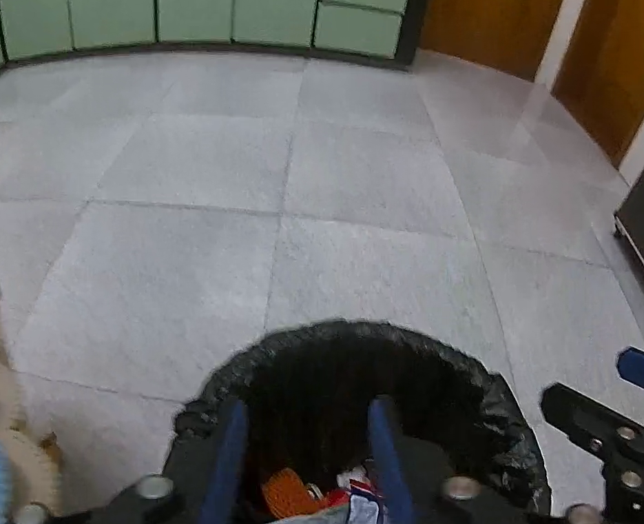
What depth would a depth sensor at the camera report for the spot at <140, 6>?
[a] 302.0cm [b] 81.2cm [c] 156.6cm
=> c
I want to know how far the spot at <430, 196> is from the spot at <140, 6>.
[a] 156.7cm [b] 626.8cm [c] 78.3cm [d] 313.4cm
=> a
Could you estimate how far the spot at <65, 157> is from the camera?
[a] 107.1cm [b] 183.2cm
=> a
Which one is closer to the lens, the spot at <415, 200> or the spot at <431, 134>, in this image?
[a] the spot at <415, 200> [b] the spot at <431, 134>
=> a
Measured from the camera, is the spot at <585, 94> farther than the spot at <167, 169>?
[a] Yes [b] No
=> a
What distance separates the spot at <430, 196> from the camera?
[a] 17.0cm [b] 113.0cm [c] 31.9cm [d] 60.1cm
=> b
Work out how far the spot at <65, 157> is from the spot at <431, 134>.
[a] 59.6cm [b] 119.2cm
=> b
